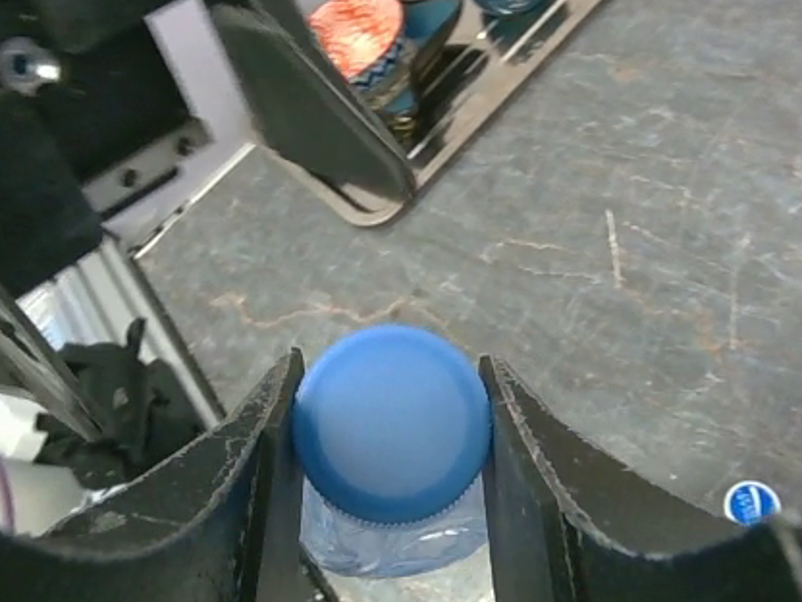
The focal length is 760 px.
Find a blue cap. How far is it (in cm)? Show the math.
Location: (392, 423)
Edges: (392, 325), (392, 523)
Size in pixels = 523 - 325 = 198 px
Real size ≈ 3.1 cm
Depth = focal length × real size / size in pixels = 760 × 3.1 / 198 = 11.9 cm
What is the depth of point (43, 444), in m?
0.490
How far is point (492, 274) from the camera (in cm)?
58.6
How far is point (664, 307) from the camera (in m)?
0.516
